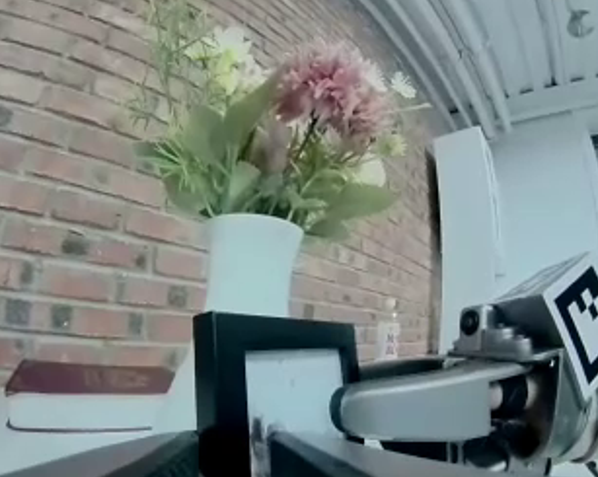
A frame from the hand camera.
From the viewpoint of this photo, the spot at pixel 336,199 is 18.5 centimetres away.
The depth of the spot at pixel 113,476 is 5.2 centimetres.
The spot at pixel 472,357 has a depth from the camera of 18.4 centimetres.
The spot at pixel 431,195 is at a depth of 167.6 centimetres.
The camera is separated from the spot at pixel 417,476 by 6.1 centimetres.
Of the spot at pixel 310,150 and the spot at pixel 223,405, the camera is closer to the spot at pixel 223,405.
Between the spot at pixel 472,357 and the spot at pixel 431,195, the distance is 165.6 centimetres.
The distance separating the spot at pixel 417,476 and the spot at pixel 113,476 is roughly 8.1 centimetres.
